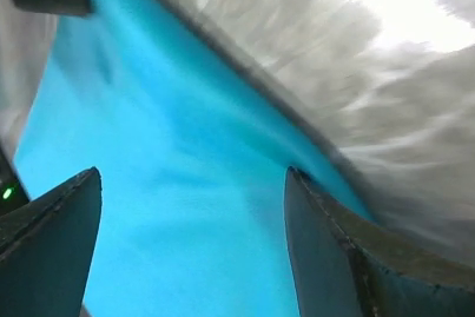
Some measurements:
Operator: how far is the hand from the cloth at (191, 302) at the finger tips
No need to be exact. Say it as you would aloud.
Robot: One hundred two millimetres.
